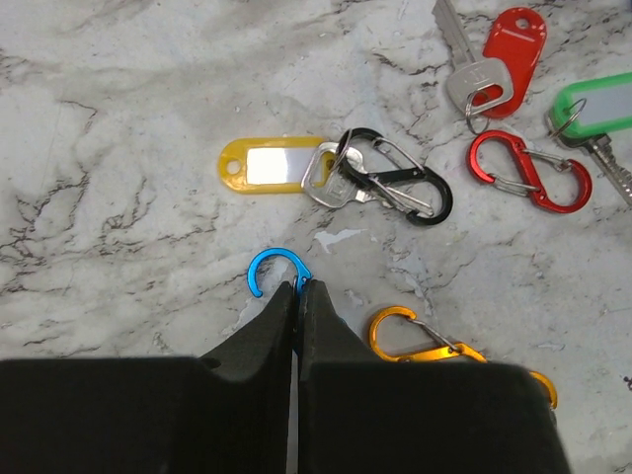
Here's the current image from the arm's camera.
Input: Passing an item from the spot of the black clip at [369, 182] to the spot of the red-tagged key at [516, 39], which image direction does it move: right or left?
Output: Right.
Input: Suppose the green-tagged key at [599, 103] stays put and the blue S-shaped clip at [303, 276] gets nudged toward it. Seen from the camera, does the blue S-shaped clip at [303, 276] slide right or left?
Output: Right.
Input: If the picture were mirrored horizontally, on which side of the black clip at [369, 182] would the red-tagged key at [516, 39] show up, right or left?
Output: Left.
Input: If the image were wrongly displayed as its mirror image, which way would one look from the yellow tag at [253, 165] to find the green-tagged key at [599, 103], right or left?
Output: Left.
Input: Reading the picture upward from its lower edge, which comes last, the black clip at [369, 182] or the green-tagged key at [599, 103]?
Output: The green-tagged key.
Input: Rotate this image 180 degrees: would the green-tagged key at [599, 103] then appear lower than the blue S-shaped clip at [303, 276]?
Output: Yes.
